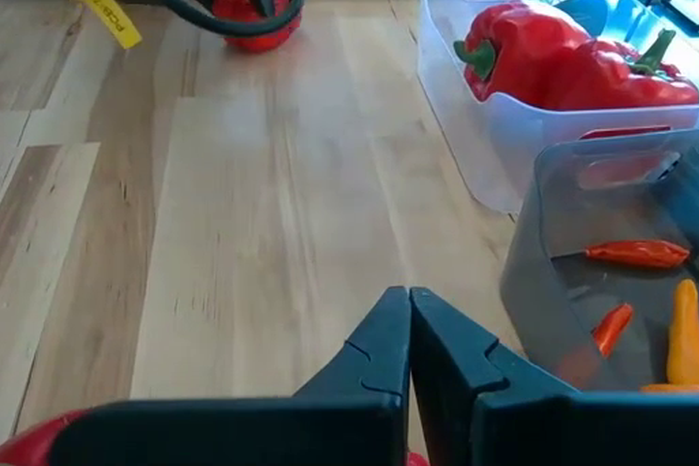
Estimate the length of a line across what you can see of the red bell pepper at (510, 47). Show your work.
Actual size ≈ 6.3 cm
Endpoints: (473, 20), (550, 77)
Size in pixels = √((550 - 473)² + (77 - 20)²) = 96 px
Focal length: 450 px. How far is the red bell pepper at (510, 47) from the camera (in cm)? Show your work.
Depth = focal length × actual size / size in pixels = 450 × 6.3 / 96 = 29.5 cm
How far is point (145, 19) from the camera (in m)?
0.40
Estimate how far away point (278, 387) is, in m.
0.20
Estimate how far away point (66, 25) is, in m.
0.38
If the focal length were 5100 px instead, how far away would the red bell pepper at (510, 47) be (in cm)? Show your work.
Depth = focal length × actual size / size in pixels = 5100 × 6.3 / 96 = 334.7 cm
